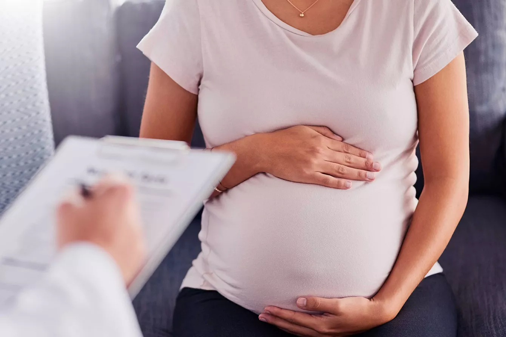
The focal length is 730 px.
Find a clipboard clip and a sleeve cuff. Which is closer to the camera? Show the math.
Clipboard clip: at (142, 150), depth ≈ 101.0 cm
Sleeve cuff: at (90, 265), depth ≈ 89.2 cm
Compare the depths: 89.2 < 101.0
Answer: sleeve cuff
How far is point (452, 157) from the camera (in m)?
1.391
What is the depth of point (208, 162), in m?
0.982
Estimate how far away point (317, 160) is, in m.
1.343
